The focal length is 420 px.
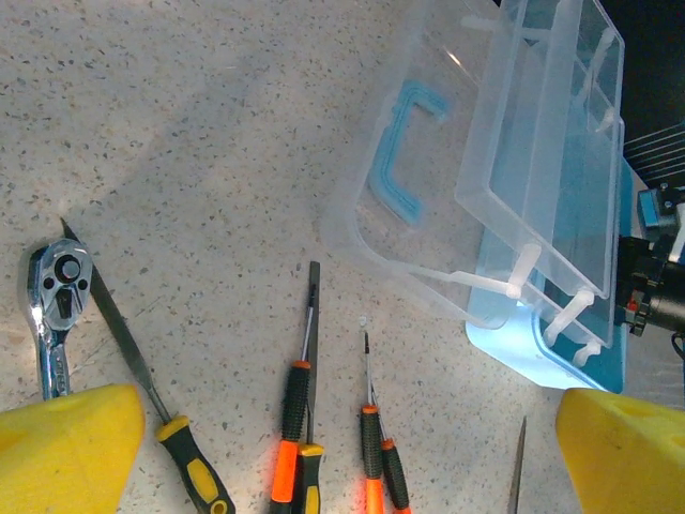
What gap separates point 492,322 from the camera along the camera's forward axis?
33.0cm

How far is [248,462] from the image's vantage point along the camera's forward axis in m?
0.24

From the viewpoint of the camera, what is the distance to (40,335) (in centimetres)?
18.0

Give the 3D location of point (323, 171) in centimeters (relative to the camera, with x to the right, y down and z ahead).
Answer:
(-1.3, -6.1, 30.1)

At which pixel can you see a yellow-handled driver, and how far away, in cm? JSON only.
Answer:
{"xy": [187, 466], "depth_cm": 20.7}

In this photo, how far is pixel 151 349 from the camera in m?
0.22

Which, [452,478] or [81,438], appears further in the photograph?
[452,478]

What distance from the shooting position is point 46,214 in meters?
0.20

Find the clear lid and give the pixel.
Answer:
[535,140]

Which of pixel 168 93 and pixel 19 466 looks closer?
pixel 19 466

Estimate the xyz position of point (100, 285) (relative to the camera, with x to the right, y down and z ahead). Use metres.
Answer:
(-0.121, 0.014, 0.206)

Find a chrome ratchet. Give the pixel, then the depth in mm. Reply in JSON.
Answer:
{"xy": [54, 290], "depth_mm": 181}

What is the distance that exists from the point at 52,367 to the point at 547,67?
0.33 m

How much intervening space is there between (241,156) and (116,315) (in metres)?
0.12

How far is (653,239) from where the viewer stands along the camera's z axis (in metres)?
0.37

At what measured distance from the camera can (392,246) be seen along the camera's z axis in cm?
32.9

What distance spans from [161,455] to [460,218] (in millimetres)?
299

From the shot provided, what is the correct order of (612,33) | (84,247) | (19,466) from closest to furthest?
(19,466), (84,247), (612,33)

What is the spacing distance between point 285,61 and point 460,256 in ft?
0.71

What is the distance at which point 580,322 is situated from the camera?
1.035 ft
